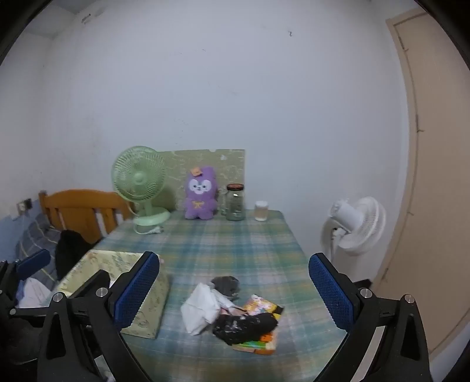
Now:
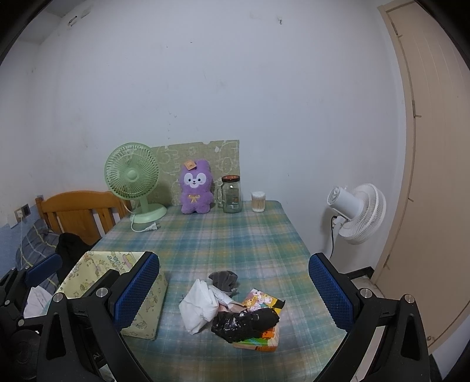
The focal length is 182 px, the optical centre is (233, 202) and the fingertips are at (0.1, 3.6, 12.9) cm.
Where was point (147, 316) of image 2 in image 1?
[150, 315]
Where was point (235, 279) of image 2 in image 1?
[236, 284]
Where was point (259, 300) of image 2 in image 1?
[259, 305]
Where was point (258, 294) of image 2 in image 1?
[259, 300]
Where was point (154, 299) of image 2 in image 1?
[157, 300]
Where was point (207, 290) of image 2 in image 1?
[210, 293]
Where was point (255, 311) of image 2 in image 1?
[256, 315]
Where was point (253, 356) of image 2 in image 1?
[251, 359]
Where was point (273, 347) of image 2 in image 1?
[271, 351]
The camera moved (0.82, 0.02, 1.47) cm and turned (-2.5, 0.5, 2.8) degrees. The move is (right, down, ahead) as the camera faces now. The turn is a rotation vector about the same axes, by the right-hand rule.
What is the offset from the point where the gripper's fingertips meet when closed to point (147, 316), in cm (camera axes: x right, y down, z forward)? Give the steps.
In image 1: (150, 315)
Lens distortion: too large to triangulate
Depth ≈ 23.5 cm
Right of the camera ≈ -14.4 cm
Down from the camera ≈ 19.1 cm
Offset = (right, down, depth) - fingertips = (-14.4, 19.1, 23.5) - (0.1, 3.6, 12.9) = (-14.5, 15.5, 10.6) cm
Between the fingers? no
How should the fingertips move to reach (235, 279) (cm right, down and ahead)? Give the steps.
In image 1: (236, 284)
Lens distortion: small
Corrected for the turn = (236, 284) rotated by (2.5, -0.5, -2.8) degrees = (238, 274)
Parallax in y = 274 - 279 = -5 px, too small to triangulate
Depth ≈ 33.5 cm
Right of the camera ≈ 0.4 cm
Down from the camera ≈ 15.2 cm
Offset = (right, down, depth) - fingertips = (0.4, 15.2, 33.5) - (0.1, 3.6, 12.9) = (0.3, 11.6, 20.6) cm
Between the fingers? no
